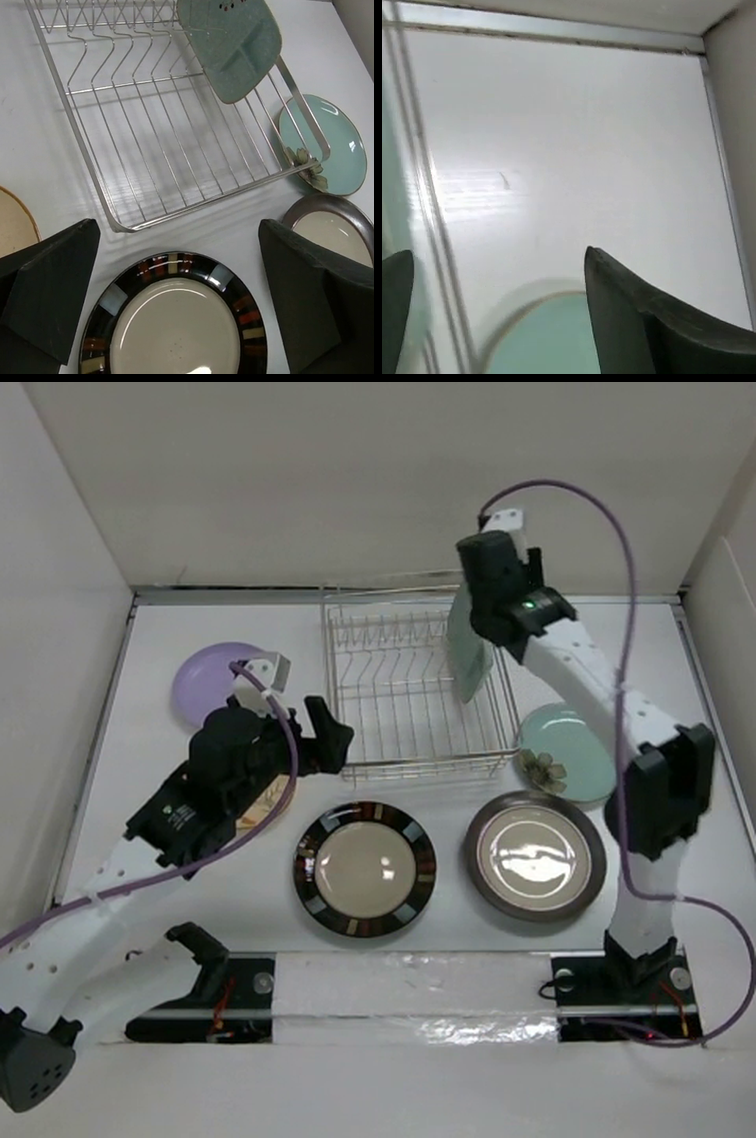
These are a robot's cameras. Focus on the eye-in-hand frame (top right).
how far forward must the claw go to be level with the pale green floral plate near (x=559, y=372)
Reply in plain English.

The approach depth from the fingertips to the pale green floral plate near (x=559, y=372) is about 0.050 metres.

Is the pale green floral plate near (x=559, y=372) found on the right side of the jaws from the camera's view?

yes

